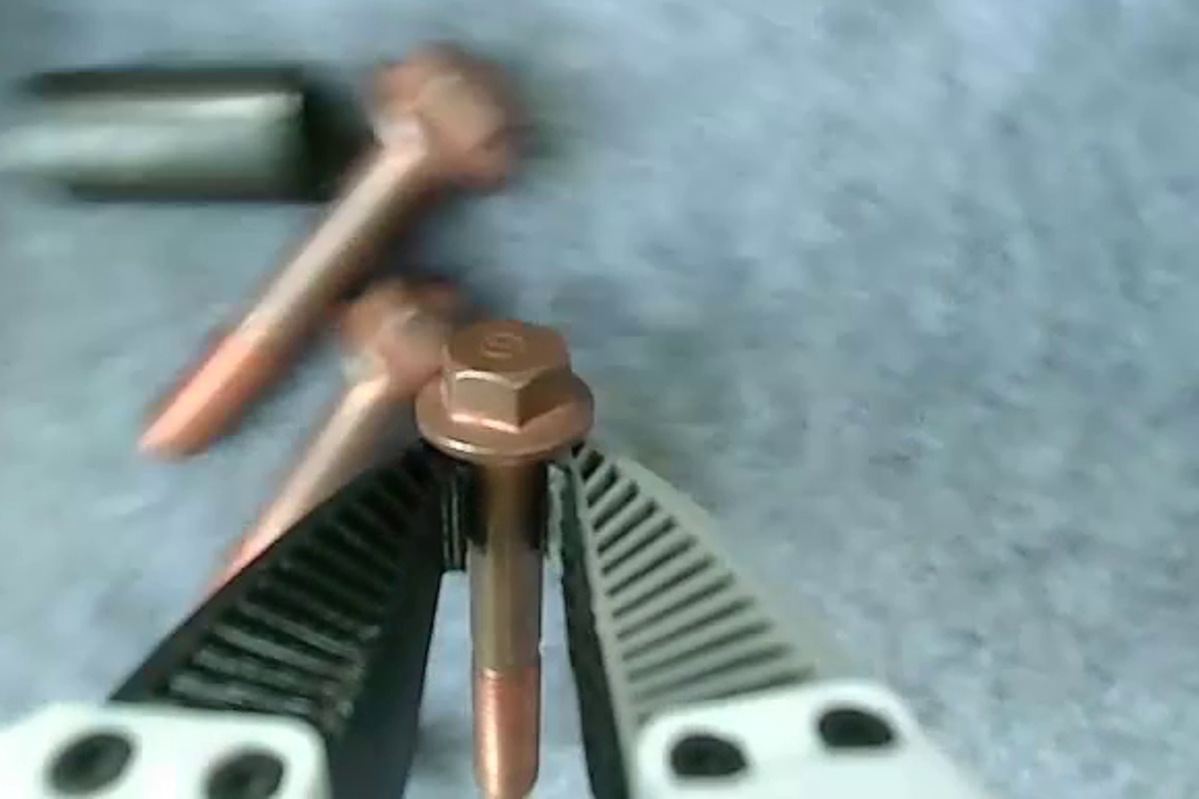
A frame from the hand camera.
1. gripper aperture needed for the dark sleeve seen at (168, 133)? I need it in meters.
0.018 m wide.
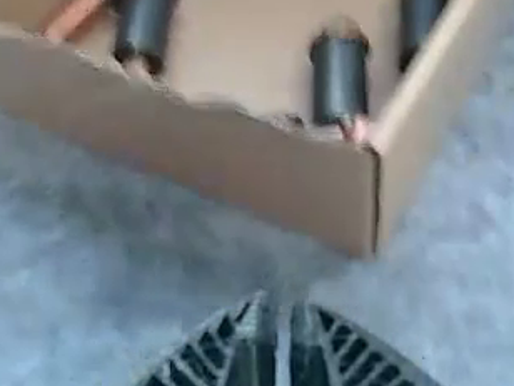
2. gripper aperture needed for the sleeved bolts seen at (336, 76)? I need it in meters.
0.017 m wide.
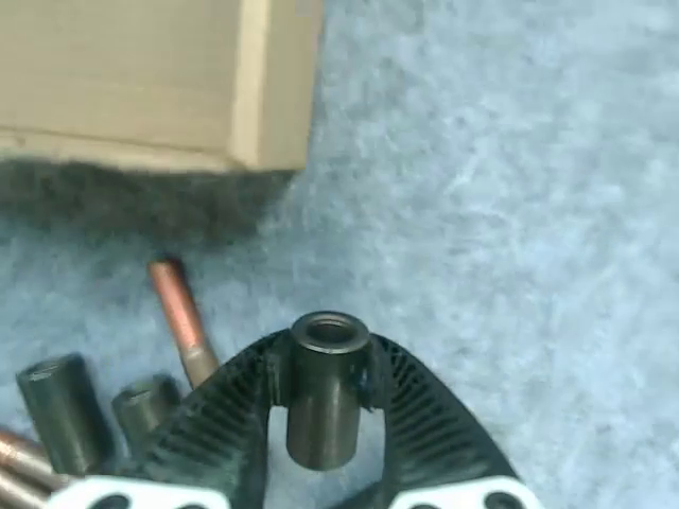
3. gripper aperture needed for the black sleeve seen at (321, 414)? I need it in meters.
0.020 m wide.
